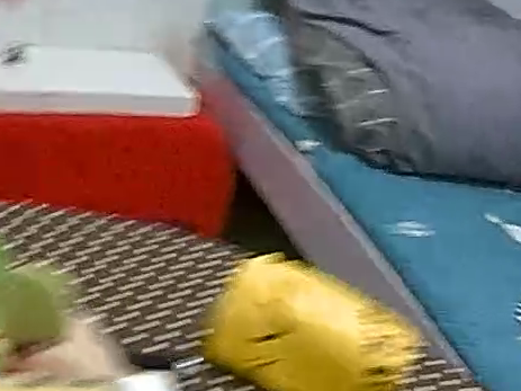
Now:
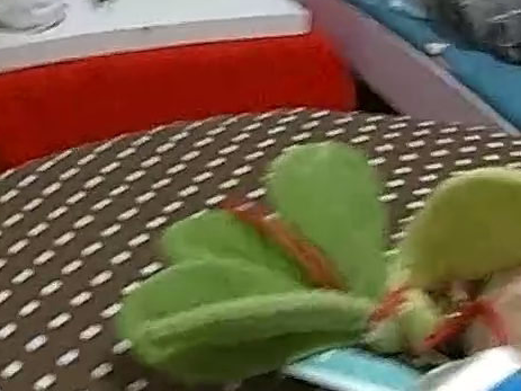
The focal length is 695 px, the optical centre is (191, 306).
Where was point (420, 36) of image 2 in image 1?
[296, 132]
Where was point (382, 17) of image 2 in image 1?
[266, 110]
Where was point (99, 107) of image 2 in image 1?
out of view
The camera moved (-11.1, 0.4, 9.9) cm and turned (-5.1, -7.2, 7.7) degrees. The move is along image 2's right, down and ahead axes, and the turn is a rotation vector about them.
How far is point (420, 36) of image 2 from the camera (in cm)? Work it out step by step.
Match in image 1: (296, 132)
Lens distortion: too large to triangulate
Depth by eye ≈ 117.1 cm
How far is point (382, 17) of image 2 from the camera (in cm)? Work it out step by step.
Match in image 1: (266, 110)
Lens distortion: too large to triangulate
Depth by eye ≈ 126.1 cm
